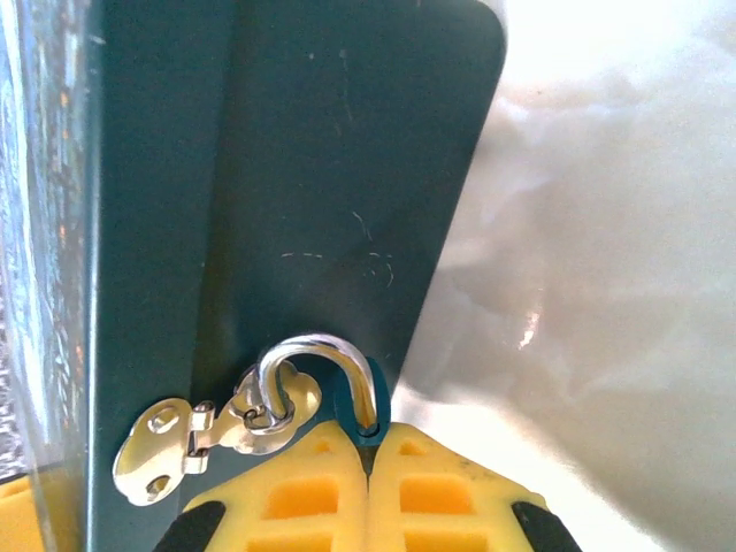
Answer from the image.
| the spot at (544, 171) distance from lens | 8.8 cm |
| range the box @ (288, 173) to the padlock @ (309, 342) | 3.0 cm |
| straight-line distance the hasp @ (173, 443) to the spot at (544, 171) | 8.5 cm |
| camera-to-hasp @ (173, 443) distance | 7.9 cm |
